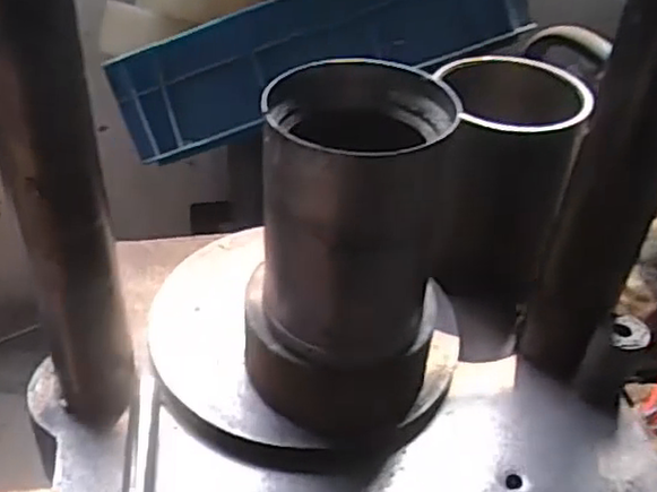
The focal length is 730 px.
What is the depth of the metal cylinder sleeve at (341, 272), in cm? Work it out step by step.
Opposite edges: (372, 59), (324, 437)
Physical size ≈ 27.2 cm
Apparent size = √((372 - 324)² + (437 - 59)²) = 381 px
Distance = focal length · physical size / apparent size = 730 · 27.2 / 381 = 52.1 cm
